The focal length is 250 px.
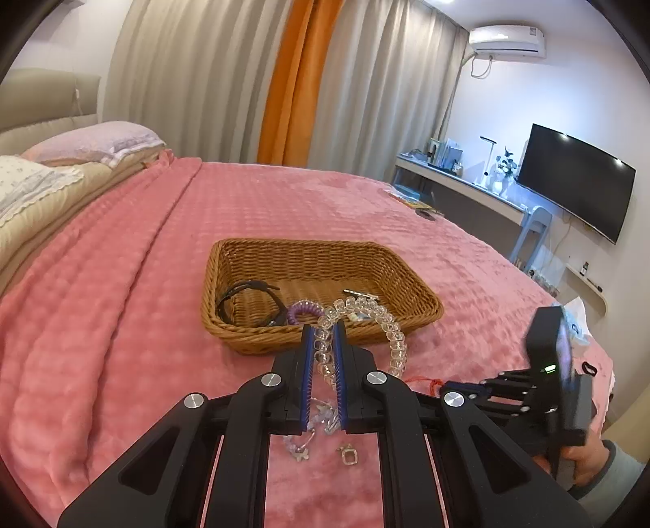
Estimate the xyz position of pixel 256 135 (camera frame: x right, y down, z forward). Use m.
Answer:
(-0.519, -1.013, 1.650)

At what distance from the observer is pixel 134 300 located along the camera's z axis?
0.266m

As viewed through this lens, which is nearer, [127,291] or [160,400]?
[160,400]

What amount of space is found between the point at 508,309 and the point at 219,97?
6.638 ft

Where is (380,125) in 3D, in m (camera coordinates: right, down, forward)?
(0.500, -1.292, 1.941)

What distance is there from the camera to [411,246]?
0.622m

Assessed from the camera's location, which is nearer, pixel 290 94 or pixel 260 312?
pixel 260 312

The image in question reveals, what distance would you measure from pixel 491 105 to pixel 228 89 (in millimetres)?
2224

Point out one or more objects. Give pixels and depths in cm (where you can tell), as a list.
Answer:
- clear chunky bead bracelet [390, 329]
- tiny square silver charm [349, 457]: 17.4 cm
- rectangular woven wicker basket [410, 280]: 35.7 cm
- purple spiral coil hair tie [303, 311]
- black band bracelet [248, 301]
- pink quilted plush blanket [122, 309]: 24.1 cm

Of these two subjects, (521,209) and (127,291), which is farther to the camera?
(521,209)

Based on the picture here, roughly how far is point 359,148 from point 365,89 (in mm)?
550

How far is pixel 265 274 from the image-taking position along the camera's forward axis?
1.207 feet

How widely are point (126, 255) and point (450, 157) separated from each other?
2457 millimetres

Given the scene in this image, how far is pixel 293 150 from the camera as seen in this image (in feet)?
6.002

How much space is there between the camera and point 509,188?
1.552 m

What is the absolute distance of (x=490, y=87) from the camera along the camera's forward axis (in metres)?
1.462

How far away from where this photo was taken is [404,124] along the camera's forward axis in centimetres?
196.8

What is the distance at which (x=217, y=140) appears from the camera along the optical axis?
1569mm
